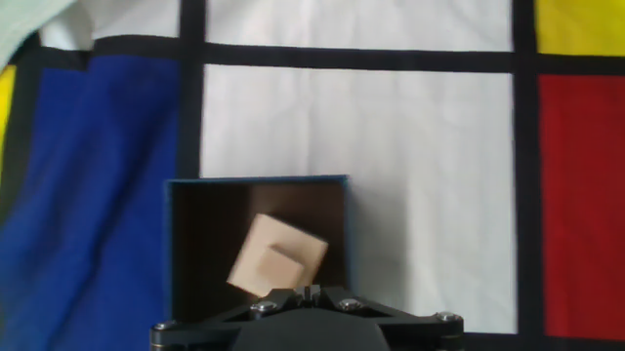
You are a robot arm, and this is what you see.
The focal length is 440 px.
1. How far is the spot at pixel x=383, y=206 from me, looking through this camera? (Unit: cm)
41.1 centimetres
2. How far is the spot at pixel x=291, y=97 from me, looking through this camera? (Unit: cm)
42.2 centimetres
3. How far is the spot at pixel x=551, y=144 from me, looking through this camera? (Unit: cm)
41.6 centimetres
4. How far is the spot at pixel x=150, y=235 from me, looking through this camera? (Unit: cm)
40.8 centimetres
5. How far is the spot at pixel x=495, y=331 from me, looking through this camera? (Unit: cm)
39.9 centimetres
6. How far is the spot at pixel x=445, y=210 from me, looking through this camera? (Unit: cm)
41.0 centimetres
